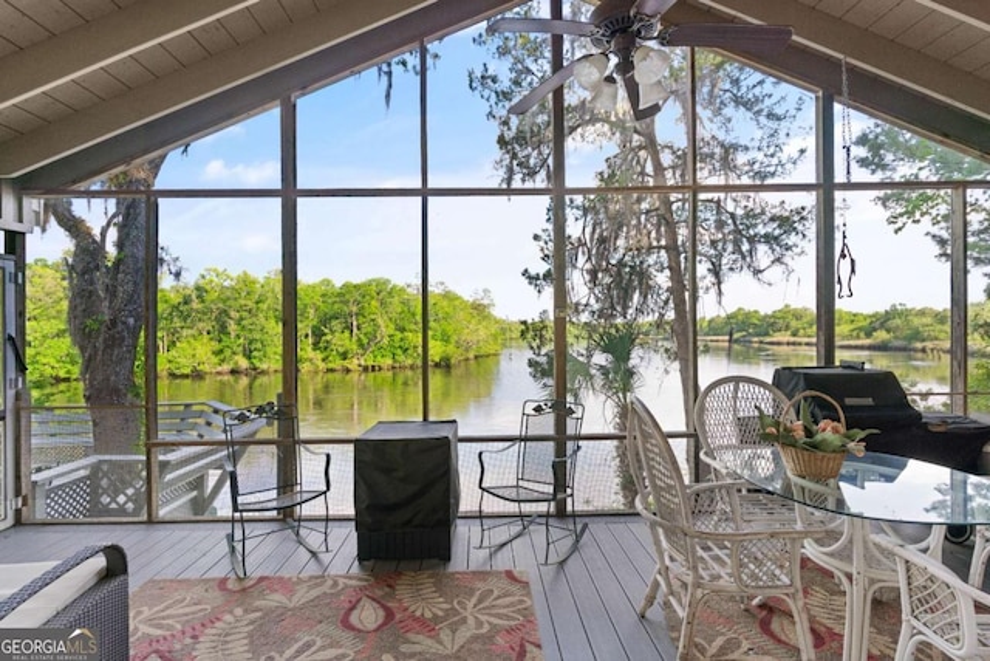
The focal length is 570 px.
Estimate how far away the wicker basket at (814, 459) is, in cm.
227.5
